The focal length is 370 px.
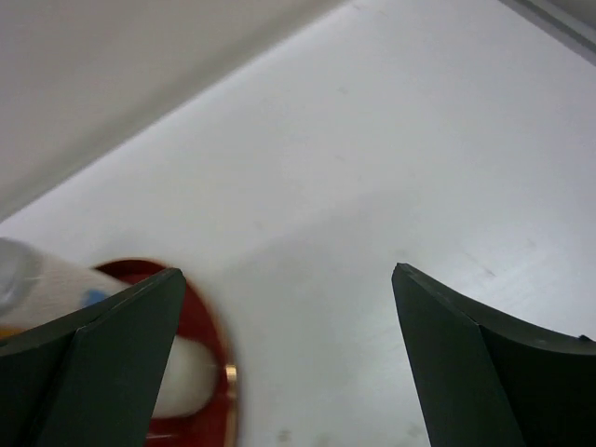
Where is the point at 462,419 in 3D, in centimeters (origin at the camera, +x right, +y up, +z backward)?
(3.8, -4.5, -8.5)

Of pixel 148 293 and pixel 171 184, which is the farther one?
pixel 171 184

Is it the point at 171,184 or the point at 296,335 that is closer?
the point at 296,335

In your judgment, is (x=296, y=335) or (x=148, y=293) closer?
(x=148, y=293)

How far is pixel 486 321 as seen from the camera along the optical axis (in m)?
0.085

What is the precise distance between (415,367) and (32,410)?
0.103 m

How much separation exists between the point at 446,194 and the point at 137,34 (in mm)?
397

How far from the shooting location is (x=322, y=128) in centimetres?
41.8

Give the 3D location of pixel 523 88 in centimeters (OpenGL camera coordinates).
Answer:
(21.6, 13.3, -34.9)

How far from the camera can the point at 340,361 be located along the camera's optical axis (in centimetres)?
29.7

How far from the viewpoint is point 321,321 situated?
317mm

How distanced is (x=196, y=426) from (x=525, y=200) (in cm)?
33.6

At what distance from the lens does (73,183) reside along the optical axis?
21.42 inches

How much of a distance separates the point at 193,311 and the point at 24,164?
1.239ft

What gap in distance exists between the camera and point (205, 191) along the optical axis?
43.9cm

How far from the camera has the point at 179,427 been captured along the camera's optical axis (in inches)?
12.39

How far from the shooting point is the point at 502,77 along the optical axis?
1.192 ft

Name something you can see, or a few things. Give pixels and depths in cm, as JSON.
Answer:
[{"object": "blurred white bottle", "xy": [57, 279], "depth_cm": 25.9}]
